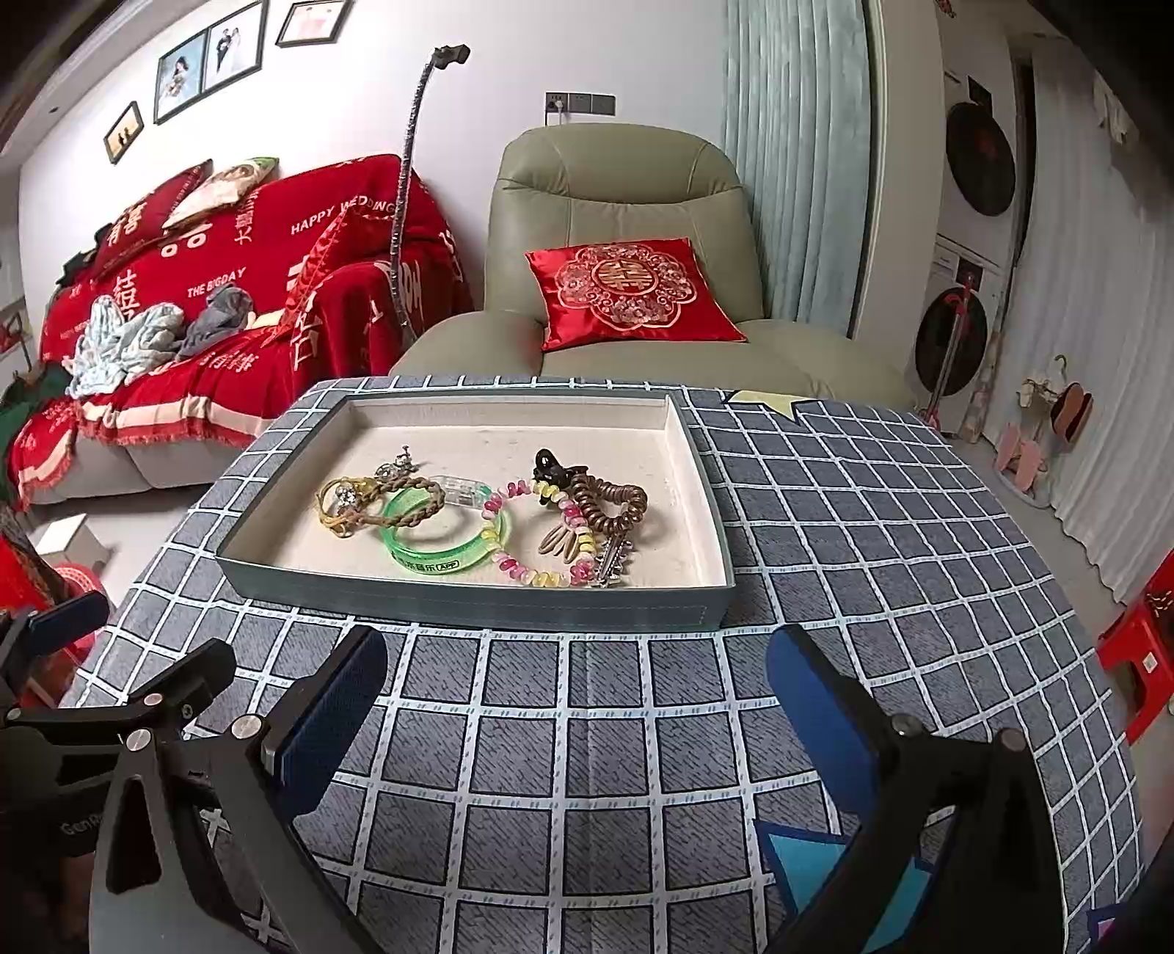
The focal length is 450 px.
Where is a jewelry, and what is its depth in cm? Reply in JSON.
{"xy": [572, 518], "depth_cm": 26.6}
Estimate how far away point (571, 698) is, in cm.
19.1
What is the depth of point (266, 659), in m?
0.193
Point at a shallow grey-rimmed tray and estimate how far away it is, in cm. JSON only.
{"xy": [279, 555], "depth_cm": 25.1}
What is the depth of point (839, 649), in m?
0.206
